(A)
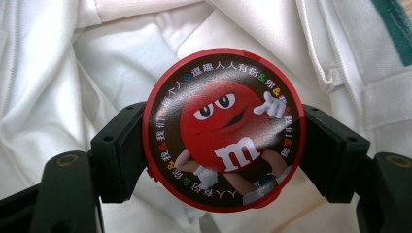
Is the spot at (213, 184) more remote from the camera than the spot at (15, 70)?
nope
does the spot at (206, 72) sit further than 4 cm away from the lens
yep
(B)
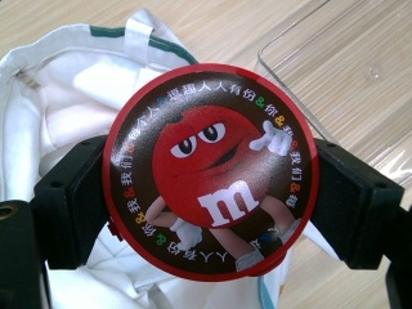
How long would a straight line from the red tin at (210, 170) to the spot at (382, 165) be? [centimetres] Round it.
roughly 29 cm
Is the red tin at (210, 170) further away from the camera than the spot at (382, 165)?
nope
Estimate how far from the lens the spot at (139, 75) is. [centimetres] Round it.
roughly 27 cm
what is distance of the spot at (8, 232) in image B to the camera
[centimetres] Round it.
roughly 6 cm
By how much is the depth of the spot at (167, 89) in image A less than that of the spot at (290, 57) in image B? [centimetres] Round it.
25 cm
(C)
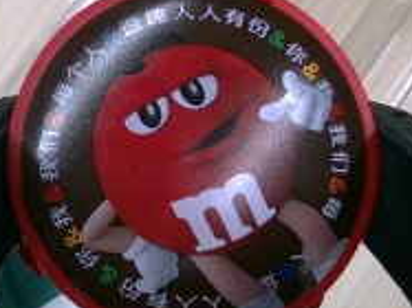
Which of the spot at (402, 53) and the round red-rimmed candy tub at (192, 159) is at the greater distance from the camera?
the spot at (402, 53)
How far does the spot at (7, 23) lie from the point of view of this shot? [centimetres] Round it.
roughly 30 cm
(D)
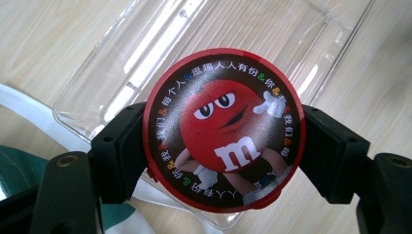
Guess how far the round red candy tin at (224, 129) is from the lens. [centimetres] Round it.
roughly 8 cm
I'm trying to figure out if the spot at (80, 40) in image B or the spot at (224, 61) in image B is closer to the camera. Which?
the spot at (80, 40) in image B
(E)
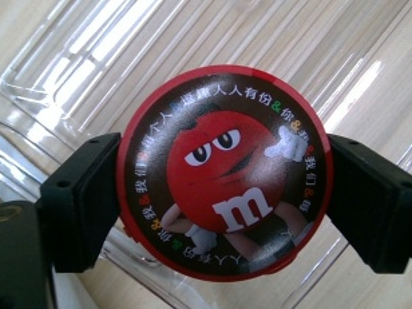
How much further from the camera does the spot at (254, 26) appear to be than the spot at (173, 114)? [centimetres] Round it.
roughly 8 cm
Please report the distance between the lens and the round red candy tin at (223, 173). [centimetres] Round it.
roughly 8 cm
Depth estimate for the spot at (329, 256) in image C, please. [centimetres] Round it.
roughly 9 cm
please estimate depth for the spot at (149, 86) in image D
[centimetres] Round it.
roughly 23 cm
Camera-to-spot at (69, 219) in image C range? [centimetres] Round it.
roughly 8 cm
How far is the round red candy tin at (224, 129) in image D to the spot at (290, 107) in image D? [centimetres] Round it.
roughly 3 cm
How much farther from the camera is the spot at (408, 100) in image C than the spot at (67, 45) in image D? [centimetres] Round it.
9 cm
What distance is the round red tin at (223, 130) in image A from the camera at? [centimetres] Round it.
roughly 8 cm
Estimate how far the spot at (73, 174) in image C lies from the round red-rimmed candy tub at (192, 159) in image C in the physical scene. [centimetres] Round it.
roughly 2 cm
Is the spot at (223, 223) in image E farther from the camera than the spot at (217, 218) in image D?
nope
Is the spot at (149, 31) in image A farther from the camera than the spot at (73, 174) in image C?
yep
